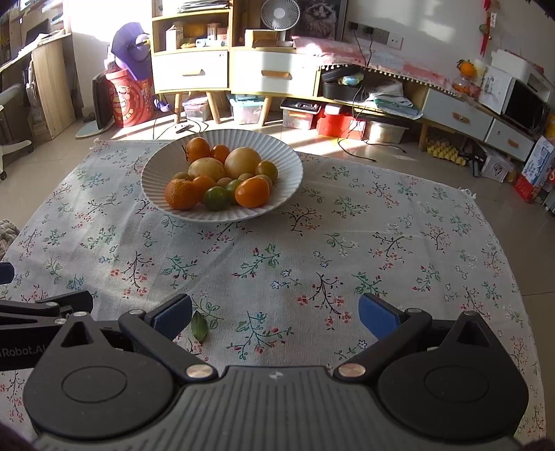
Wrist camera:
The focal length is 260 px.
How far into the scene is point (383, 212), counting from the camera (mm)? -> about 337 millimeters
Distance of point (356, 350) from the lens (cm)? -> about 20.6 centimeters
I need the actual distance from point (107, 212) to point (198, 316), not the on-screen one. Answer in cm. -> about 19.9 centimeters
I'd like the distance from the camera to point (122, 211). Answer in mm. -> about 297 millimeters
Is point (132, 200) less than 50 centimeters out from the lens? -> yes
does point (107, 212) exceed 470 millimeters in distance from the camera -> no
